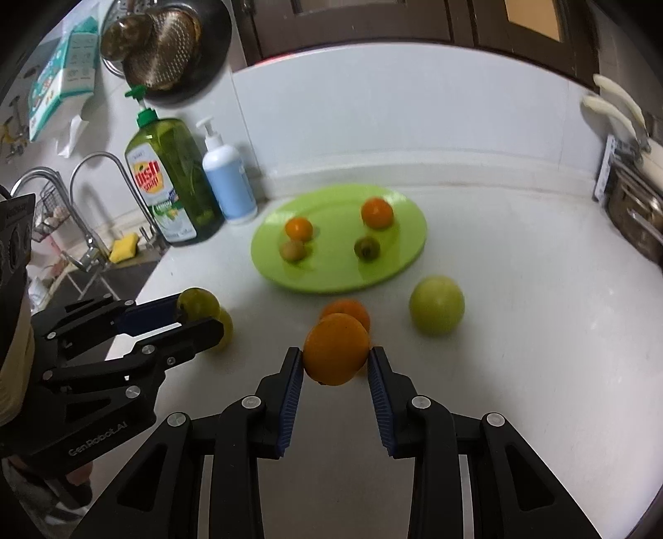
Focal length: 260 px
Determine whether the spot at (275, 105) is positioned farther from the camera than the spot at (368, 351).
Yes
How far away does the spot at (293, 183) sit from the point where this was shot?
Roughly 0.418 m from the viewpoint.
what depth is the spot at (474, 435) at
It's about 0.061 m away.
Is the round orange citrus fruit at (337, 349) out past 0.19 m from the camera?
No
